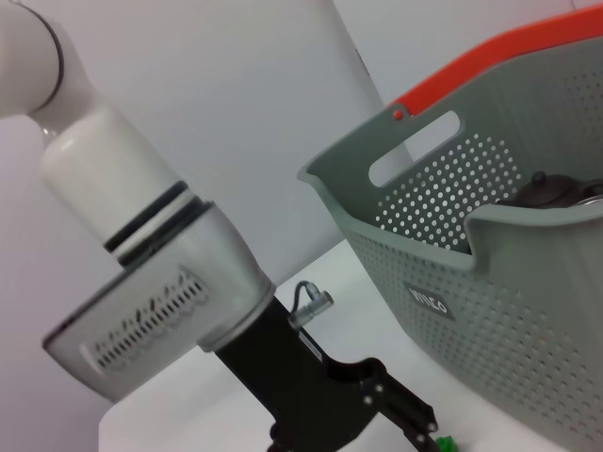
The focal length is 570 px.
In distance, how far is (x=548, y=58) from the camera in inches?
20.09

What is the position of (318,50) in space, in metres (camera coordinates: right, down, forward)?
(0.016, -0.241, 0.774)

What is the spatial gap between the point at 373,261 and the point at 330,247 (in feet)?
1.245

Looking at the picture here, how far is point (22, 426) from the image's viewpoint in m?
0.786

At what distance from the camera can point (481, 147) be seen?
0.578 metres

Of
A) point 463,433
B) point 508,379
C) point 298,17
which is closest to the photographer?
point 508,379

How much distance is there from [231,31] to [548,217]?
59.8 cm

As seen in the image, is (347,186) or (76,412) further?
(76,412)

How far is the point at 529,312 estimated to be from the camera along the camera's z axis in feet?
0.958

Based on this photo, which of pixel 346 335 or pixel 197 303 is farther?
pixel 346 335

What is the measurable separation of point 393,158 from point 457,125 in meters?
0.128

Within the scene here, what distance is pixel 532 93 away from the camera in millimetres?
541

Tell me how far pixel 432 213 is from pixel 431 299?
0.667ft

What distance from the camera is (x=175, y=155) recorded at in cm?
75.1

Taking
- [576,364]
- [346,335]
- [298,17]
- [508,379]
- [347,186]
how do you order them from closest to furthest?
1. [576,364]
2. [508,379]
3. [347,186]
4. [346,335]
5. [298,17]

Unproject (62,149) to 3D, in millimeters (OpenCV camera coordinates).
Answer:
(-131, -42, 308)

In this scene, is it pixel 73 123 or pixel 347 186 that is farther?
pixel 347 186

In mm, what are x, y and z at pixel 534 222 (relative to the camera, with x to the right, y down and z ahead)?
(90, -2, 227)

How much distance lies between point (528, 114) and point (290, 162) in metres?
0.341

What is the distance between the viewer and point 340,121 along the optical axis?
80.9 centimetres

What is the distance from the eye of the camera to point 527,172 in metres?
0.591

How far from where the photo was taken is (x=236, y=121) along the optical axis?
76.3cm

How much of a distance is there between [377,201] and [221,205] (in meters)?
0.297
